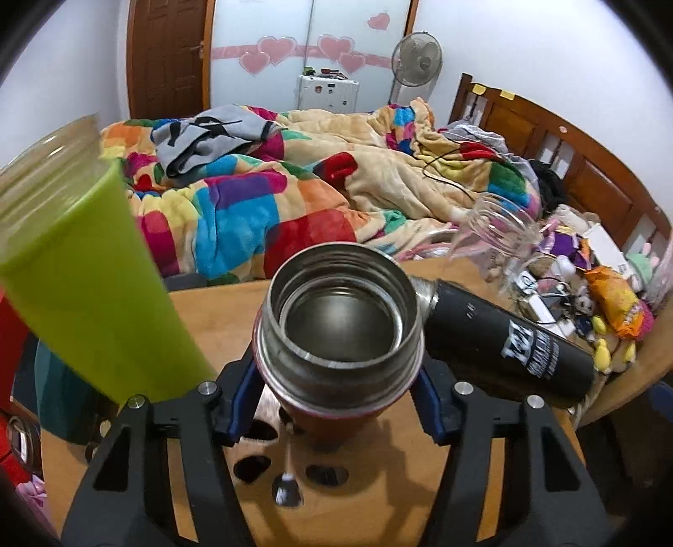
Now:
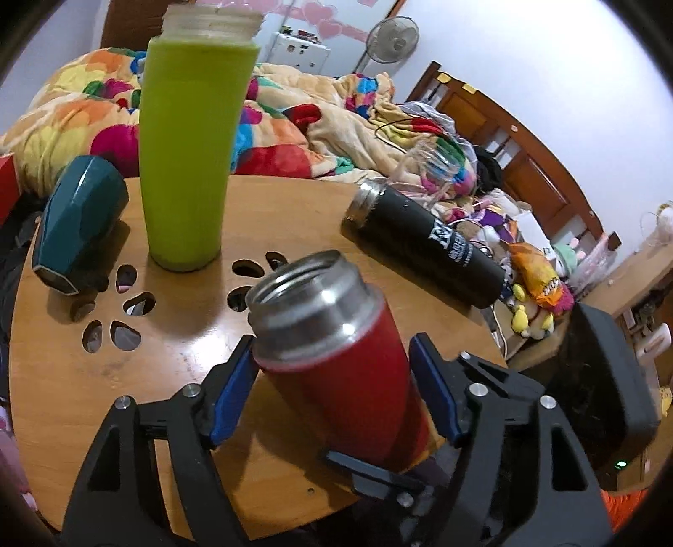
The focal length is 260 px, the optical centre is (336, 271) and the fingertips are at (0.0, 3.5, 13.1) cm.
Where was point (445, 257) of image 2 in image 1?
[526, 374]
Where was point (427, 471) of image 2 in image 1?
out of view
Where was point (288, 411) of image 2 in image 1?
out of view
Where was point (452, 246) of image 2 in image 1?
[533, 356]
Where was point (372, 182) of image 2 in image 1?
[421, 284]
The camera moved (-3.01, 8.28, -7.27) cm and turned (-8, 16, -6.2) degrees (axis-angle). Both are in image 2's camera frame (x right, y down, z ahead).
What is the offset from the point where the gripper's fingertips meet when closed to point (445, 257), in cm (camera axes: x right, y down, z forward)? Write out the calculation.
In image 1: (526, 374)
Lens distortion: too large to triangulate
Depth by eye: about 26.4 cm
Right of the camera: about 11.8 cm
Down from the camera: about -1.5 cm
Offset = (right, down, depth) - fingertips = (11.8, -1.5, 26.4) - (0.0, 3.5, 13.1) = (11.8, -5.0, 13.3) cm
Between the fingers? no
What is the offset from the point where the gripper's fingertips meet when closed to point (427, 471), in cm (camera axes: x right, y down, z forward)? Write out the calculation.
In image 1: out of view, so can't triangulate
Depth by eye: about 15.8 cm
Right of the camera: about 7.5 cm
Down from the camera: about 16.6 cm
Offset = (right, down, depth) - fingertips = (7.5, 16.6, 15.8) - (0.0, 3.5, 13.1) = (7.5, 13.1, 2.7) cm
Between the fingers? no
